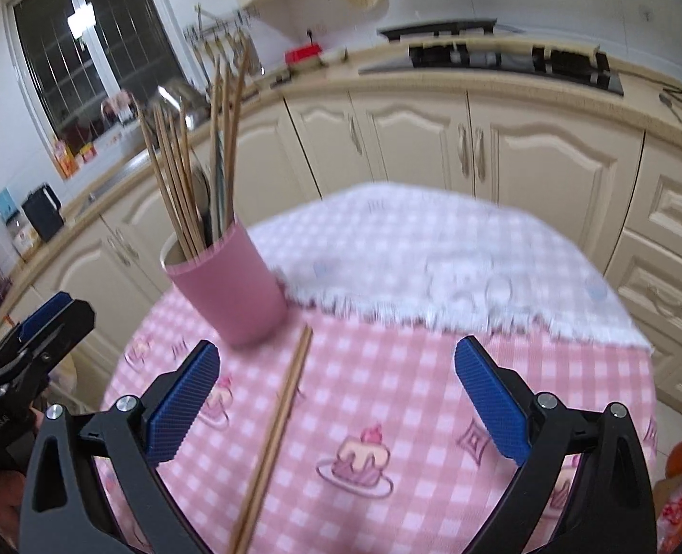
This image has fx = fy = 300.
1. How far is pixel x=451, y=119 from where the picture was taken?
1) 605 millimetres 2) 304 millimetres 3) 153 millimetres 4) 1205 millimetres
1
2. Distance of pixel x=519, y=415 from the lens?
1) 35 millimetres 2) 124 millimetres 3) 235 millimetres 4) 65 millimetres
4
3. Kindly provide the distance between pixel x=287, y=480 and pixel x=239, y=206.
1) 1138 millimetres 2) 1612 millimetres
1
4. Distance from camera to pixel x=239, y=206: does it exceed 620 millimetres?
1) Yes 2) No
1
